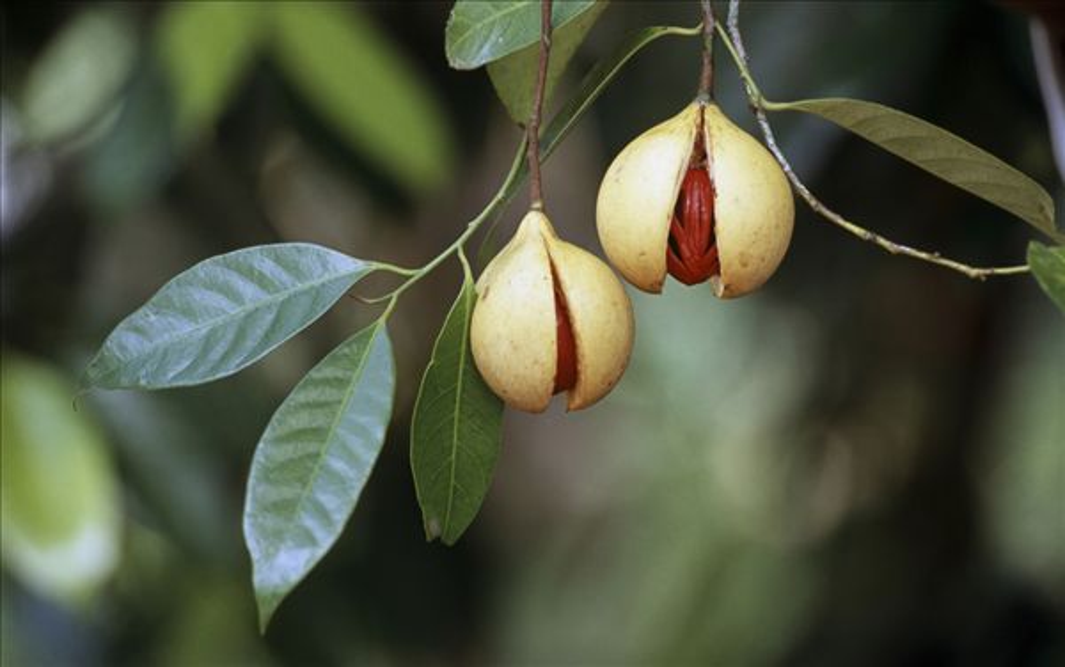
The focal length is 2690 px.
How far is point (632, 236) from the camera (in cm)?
88.6
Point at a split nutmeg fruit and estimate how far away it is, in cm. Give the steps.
Pixel: (549, 321)
Edge pixels: (529, 211), (570, 408)
Span in the image = √((570 − 529)² + (408 − 211)²) = 201 px
True span ≈ 6.7 cm
Distance = focal length × true span / span in the image = 2690 × 6.7 / 201 = 89.7 cm
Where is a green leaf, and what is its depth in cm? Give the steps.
Pixel: (315, 463)
Edge pixels: (261, 627), (378, 321)
Span in the image = √((378 − 261)² + (627 − 321)²) = 328 px
True span ≈ 10.8 cm
Distance = focal length × true span / span in the image = 2690 × 10.8 / 328 = 88.6 cm
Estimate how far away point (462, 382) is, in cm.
92.7
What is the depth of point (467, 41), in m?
0.96
